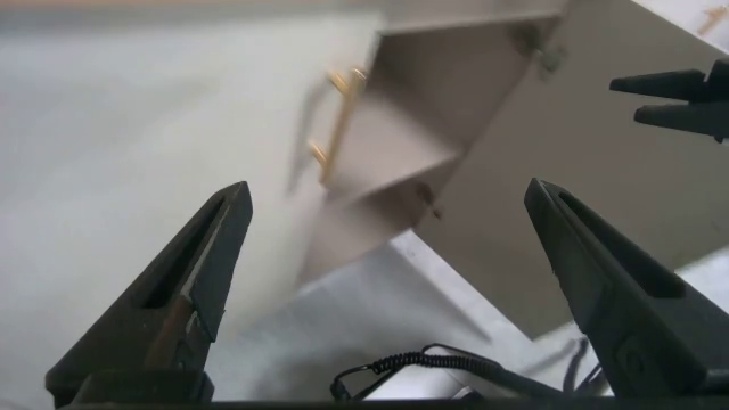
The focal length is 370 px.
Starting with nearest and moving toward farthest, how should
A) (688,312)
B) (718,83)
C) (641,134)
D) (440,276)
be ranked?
(688,312), (718,83), (641,134), (440,276)

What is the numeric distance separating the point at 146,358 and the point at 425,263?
100.1 centimetres

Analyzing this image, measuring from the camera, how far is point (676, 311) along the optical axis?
3.02 inches

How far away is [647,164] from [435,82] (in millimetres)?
396

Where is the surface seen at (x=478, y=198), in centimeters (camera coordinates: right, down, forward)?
(24.3, -2.6, 77.5)

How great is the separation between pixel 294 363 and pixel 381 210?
0.415 metres

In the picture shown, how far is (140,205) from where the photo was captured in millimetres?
268

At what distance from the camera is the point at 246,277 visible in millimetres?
531

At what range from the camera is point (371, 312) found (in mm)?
918

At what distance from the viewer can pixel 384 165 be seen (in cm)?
65.2

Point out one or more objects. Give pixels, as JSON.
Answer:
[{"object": "gold bar handle", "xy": [343, 125]}]

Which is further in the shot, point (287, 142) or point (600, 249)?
point (287, 142)

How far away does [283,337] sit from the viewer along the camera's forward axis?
0.819 metres

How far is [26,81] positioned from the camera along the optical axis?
0.510 feet

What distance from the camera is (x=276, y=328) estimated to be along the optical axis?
2.699 ft

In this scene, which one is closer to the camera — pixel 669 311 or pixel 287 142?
pixel 669 311

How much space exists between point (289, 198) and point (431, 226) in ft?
1.794

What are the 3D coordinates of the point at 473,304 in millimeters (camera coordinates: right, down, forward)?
(310, 262, 1037)
